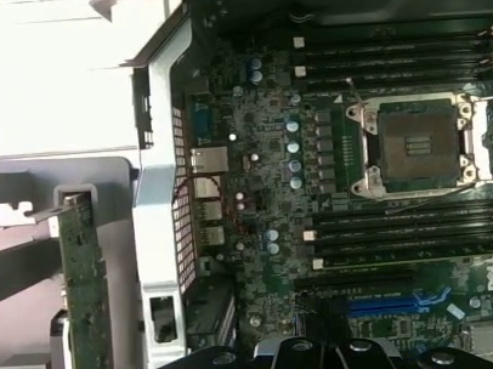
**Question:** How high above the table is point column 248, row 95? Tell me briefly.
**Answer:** Its height is 1.8 cm.

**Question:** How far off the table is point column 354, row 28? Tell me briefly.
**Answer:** It's 2.0 cm up.

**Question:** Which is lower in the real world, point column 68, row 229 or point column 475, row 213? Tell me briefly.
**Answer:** It's point column 475, row 213.

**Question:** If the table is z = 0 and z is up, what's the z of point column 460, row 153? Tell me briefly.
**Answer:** It's 1.7 cm up.

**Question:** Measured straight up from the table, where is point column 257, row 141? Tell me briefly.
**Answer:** It's 1.7 cm up.

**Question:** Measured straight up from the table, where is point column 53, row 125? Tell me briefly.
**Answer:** Its height is 0.0 cm.

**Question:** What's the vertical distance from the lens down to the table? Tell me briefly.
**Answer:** It's 36.7 cm up.

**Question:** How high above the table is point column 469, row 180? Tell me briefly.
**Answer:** It's 1.8 cm up.

